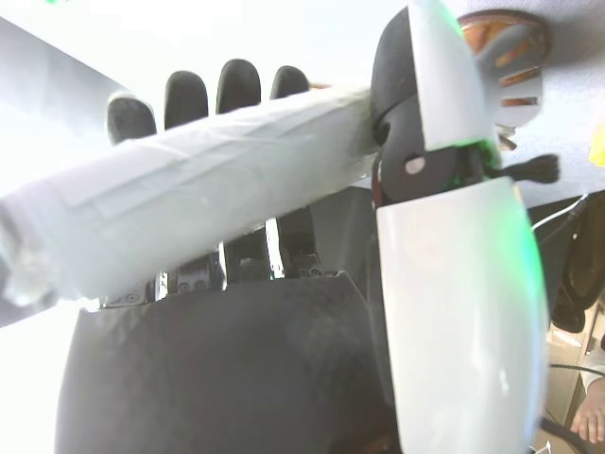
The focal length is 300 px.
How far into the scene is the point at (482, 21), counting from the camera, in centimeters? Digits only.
16
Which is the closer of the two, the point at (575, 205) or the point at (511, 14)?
point at (511, 14)
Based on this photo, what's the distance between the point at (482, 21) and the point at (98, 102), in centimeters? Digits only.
45
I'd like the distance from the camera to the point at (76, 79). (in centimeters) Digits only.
37
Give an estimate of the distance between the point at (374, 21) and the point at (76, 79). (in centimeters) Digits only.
39
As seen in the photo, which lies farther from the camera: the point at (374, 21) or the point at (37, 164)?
point at (37, 164)
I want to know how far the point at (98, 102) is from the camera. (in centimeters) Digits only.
39
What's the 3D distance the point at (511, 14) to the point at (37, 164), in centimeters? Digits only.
48
